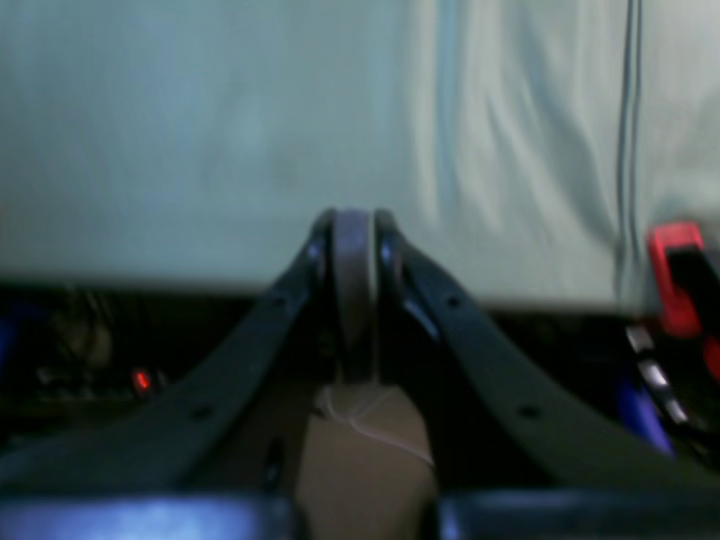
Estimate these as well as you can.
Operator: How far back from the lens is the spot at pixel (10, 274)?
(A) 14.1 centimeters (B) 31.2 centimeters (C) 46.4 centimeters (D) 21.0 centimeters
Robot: D
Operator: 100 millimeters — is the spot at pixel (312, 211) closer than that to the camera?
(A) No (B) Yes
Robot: A
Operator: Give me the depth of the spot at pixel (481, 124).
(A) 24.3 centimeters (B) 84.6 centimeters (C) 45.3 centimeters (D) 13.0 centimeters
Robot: A
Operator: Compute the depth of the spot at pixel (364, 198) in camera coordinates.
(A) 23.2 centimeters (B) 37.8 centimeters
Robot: A
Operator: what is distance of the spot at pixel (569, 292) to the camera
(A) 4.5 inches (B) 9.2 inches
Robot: B
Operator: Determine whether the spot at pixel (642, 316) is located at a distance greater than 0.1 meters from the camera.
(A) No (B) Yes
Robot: B
